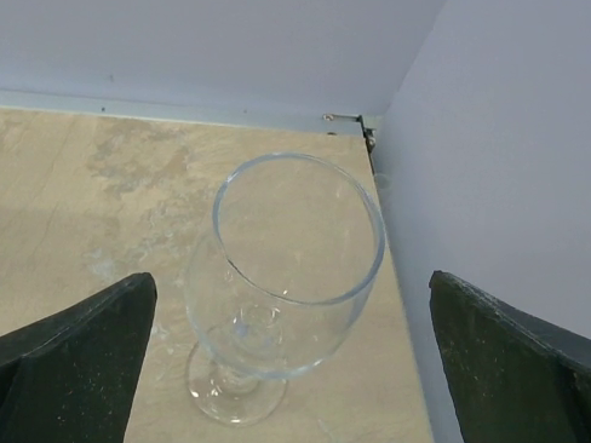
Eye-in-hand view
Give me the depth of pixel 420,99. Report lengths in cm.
Approximately 43.7cm.
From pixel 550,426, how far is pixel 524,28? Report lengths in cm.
They're about 29.4cm apart.
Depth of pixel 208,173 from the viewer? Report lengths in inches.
16.3in or so.
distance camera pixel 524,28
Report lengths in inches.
Around 12.0in.
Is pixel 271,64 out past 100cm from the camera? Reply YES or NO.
NO
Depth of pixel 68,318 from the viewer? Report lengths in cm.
That's 10.4cm.
